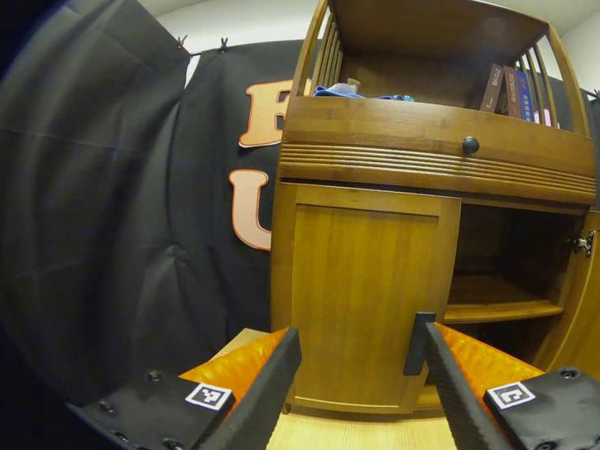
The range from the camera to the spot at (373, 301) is 15 inches.
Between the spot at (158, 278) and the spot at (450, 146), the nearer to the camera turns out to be the spot at (450, 146).
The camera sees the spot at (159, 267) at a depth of 36 inches.
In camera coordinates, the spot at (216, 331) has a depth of 42 inches.
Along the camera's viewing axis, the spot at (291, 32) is 35 inches out.
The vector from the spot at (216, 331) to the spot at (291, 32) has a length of 61 inches.
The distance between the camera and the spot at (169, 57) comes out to 33 inches.
